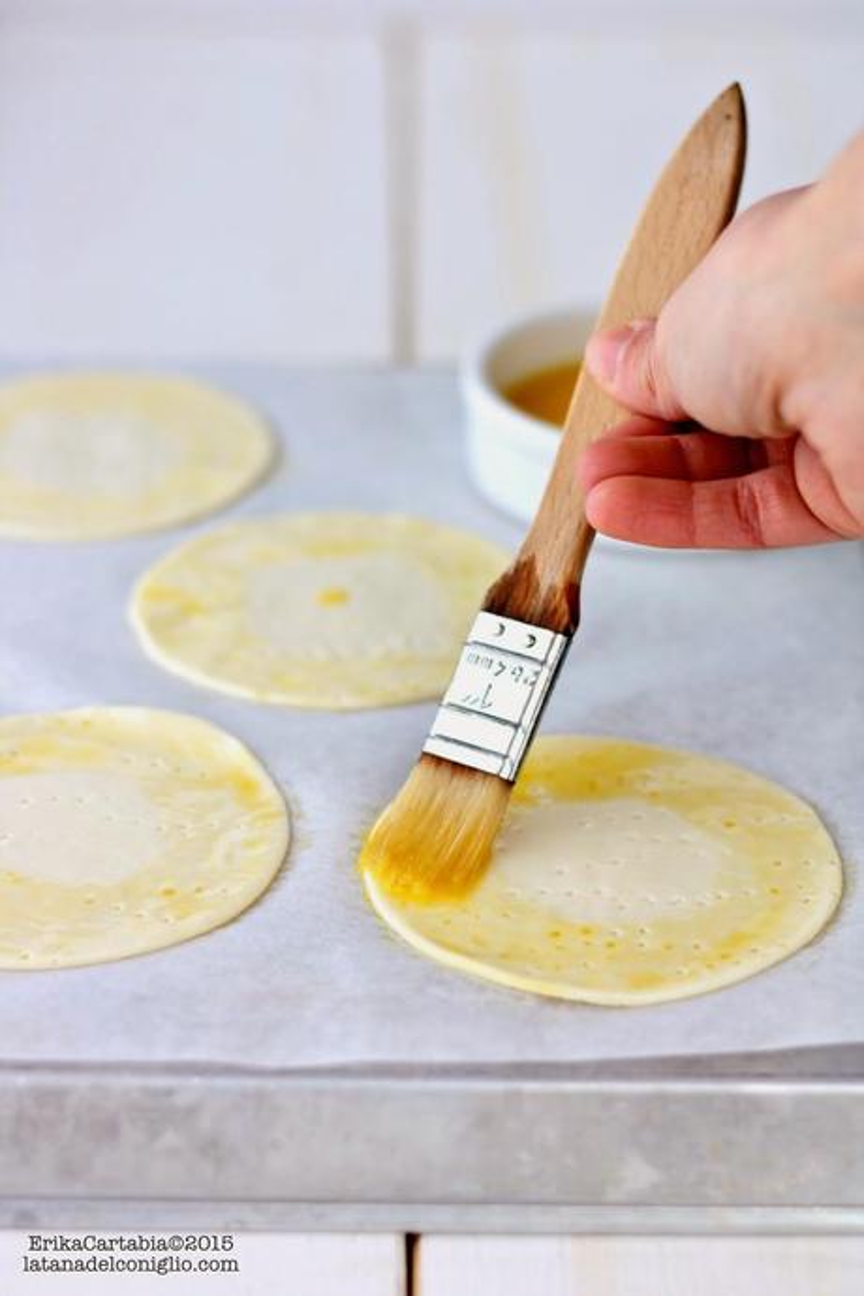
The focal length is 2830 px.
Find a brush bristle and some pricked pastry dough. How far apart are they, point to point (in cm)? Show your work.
Brush bristle: pixel (436, 833), depth: about 64.0 cm
Pricked pastry dough: pixel (635, 879), depth: about 64.2 cm
Gap across the image: about 4.6 cm
Depth gap = 64.2 - 64.0 = 0.2 cm
Distance = sqrt(gap across the image^2 + depth gap^2) = sqrt(4.6^2 + 0.2^2) = 4.6 cm
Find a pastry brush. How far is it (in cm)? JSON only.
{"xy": [547, 564], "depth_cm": 66.5}
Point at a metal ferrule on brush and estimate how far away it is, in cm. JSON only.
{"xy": [496, 695], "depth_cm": 64.6}
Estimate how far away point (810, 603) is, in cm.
77.3
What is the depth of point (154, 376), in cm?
89.7
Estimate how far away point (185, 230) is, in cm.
105.9
